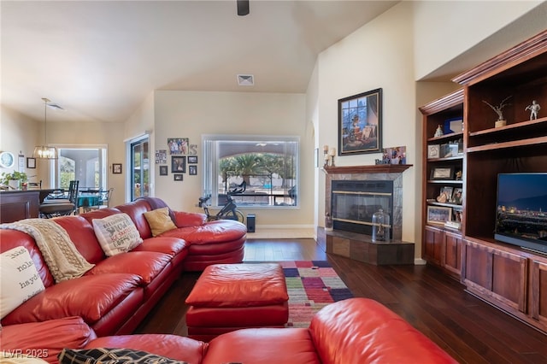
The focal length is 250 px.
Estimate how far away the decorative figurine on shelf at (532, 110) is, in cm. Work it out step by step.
Opposite edges: (533, 100), (533, 120)
Physical span ≈ 19.2 cm
Apparent span = 120 - 100 = 20 px
Distance = focal length × physical span / apparent span = 250 × 19.2 / 20 = 240.0 cm
